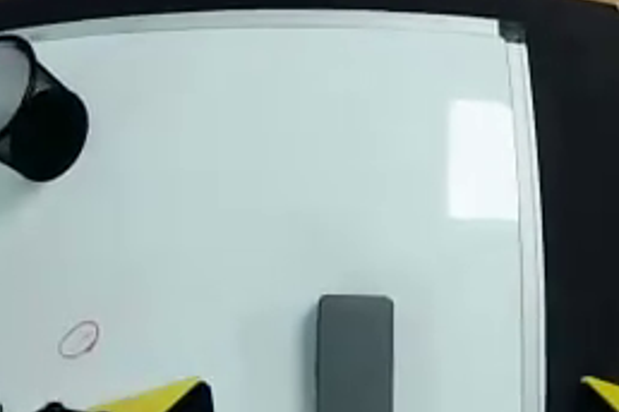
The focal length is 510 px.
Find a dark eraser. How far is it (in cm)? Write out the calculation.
Position in the image: (353, 370)
Edge pixels: (315, 378), (392, 378)
Span in pixels = 392 - 315 = 77 px
Real span ≈ 4.8 cm
Distance = focal length × real span / span in pixels = 510 × 4.8 / 77 = 31.8 cm
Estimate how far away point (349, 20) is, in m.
0.401
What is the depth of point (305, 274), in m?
0.353
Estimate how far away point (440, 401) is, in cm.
34.0
